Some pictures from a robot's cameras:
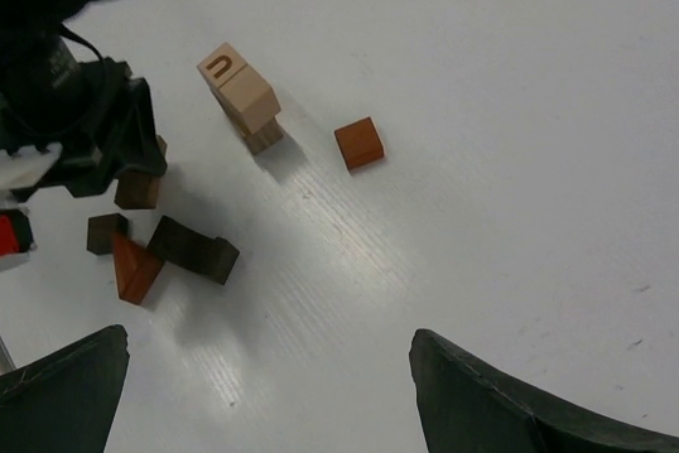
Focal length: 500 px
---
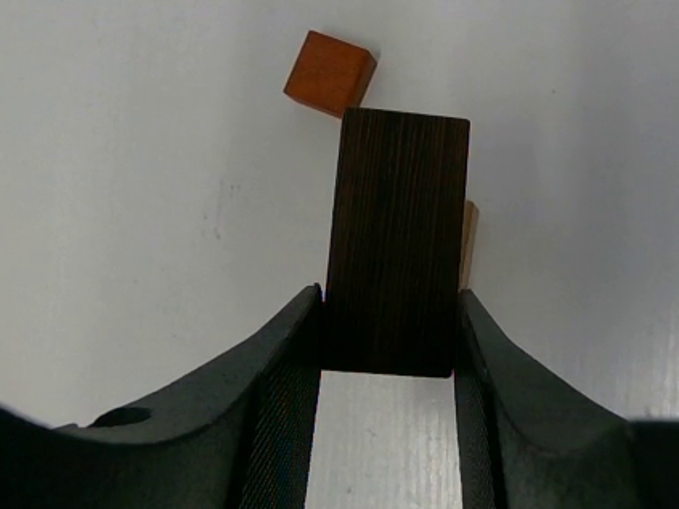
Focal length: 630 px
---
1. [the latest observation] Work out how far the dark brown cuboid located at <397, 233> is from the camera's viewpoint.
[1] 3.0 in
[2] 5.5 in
2
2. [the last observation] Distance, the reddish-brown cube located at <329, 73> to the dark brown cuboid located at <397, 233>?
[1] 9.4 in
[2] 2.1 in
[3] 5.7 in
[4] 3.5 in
3
